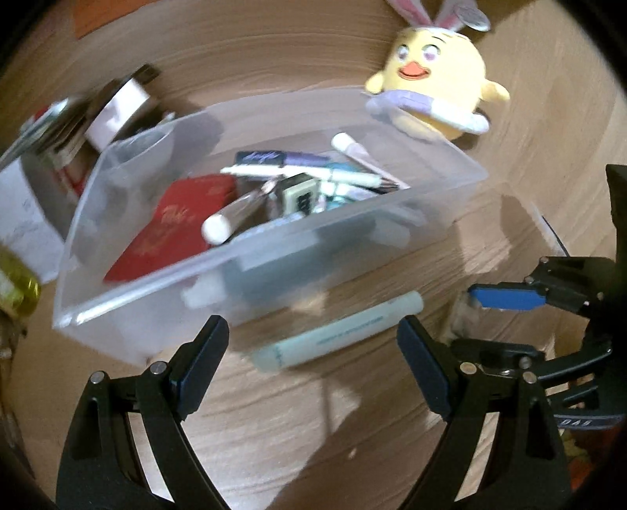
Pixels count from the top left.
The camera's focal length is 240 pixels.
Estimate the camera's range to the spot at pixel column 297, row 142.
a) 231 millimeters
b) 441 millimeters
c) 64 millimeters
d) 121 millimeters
a
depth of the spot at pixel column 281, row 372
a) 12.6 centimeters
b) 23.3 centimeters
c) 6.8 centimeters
a
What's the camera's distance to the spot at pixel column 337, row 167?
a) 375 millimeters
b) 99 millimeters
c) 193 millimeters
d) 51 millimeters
c
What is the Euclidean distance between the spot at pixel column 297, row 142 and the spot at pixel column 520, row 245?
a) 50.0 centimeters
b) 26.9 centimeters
b
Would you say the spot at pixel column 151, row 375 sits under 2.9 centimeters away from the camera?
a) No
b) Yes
a
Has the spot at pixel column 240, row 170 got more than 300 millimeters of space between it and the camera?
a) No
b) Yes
a
